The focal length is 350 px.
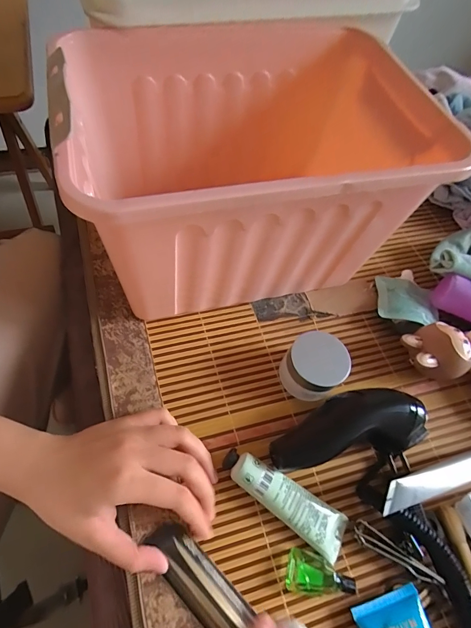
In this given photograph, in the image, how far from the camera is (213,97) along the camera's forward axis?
370 millimetres

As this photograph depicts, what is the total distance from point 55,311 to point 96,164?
172mm

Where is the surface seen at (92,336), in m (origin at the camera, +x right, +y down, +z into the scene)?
(-0.142, 0.023, 0.334)

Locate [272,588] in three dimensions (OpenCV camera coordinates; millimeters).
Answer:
(27, 209, 260)

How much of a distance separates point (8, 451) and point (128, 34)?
1.110 feet

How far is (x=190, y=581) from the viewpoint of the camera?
0.25m

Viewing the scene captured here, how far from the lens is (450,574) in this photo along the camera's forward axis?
0.27m

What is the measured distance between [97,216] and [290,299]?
0.24 metres

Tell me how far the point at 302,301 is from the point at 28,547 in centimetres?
56.9

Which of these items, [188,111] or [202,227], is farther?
[188,111]

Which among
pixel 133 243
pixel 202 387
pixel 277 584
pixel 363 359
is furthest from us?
pixel 363 359

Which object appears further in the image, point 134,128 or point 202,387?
point 134,128

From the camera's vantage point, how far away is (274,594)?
25.8 centimetres

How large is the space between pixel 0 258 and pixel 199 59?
12.09 inches

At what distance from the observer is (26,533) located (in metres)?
0.52

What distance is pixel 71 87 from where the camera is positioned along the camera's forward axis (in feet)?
0.98

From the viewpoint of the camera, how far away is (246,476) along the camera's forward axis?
27.2cm

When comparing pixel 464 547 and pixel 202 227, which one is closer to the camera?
pixel 202 227

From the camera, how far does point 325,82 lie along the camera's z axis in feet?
1.24

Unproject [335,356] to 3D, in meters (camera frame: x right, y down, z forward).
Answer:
(0.087, 0.038, 0.315)

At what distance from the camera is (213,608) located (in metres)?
0.24

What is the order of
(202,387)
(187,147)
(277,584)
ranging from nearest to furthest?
(277,584), (202,387), (187,147)

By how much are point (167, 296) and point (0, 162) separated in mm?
976
